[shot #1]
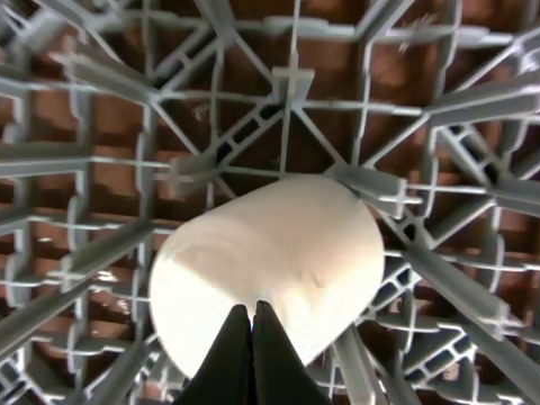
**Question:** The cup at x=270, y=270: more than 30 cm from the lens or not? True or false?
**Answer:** false

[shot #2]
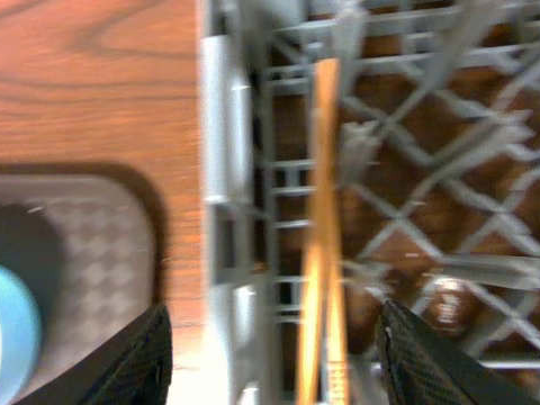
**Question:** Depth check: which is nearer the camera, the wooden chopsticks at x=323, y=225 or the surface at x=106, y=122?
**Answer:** wooden chopsticks at x=323, y=225

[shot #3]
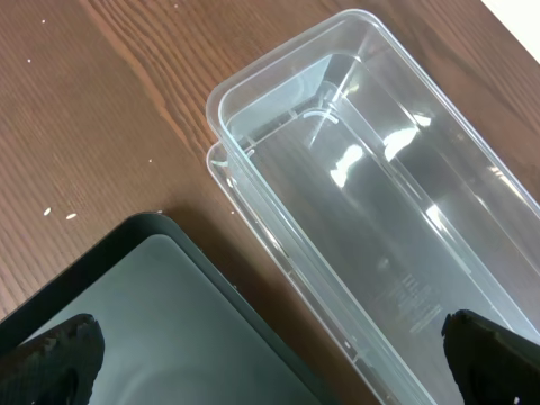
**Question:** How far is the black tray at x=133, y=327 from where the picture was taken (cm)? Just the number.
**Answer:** 27.0

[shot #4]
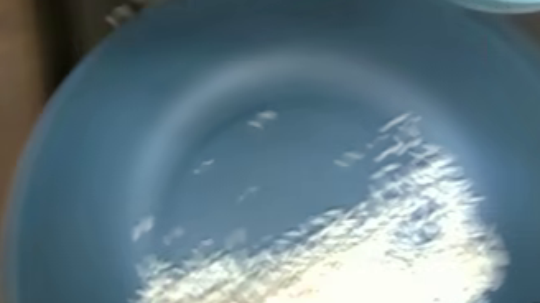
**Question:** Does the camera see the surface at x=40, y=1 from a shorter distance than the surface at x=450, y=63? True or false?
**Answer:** false

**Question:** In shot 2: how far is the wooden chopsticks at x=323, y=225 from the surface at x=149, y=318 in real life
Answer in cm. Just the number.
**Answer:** 9.6

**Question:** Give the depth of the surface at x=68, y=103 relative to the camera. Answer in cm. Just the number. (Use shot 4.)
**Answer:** 17.4

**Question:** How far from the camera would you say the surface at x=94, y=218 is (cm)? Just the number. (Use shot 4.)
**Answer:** 20.2

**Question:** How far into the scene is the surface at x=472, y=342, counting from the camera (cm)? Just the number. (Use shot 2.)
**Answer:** 19.4

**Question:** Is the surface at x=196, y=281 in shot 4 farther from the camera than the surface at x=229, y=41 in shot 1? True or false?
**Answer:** true

